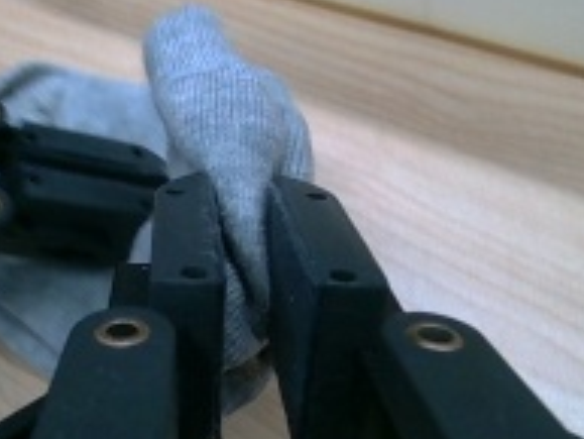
the spot at (319, 40) observed depth:
8.5 inches
the spot at (582, 16)/the spot at (146, 337) closer to camera:
the spot at (146, 337)
point-to-point distance the spot at (582, 16)–the spot at (146, 337):
6.2 inches
larger camera distance the spot at (467, 158) or the spot at (343, 361):
the spot at (467, 158)
more remote of the spot at (343, 316) and the spot at (25, 355):
the spot at (25, 355)
distance from the spot at (25, 355) to the spot at (319, 40):
5.2 inches
est. distance the spot at (343, 316) to the spot at (467, 158):
4.5 inches
